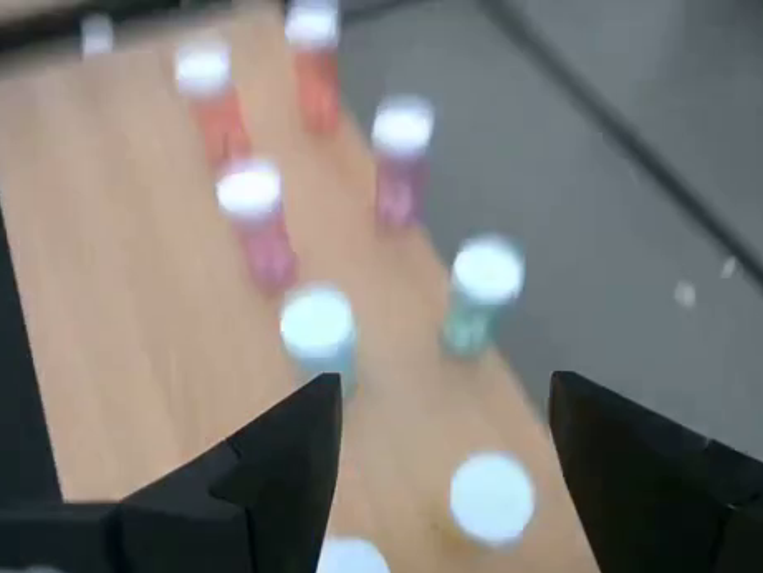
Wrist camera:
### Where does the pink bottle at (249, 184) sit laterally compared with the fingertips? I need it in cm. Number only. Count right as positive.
-6.9

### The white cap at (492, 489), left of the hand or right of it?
right

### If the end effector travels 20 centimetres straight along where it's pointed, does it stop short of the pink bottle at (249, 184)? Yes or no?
no

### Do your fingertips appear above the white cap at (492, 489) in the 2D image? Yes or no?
yes

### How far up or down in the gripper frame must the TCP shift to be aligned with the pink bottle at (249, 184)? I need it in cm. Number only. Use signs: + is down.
-2.4

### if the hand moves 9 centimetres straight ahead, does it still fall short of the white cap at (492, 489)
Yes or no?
no

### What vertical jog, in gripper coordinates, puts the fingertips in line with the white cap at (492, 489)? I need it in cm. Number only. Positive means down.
6.0

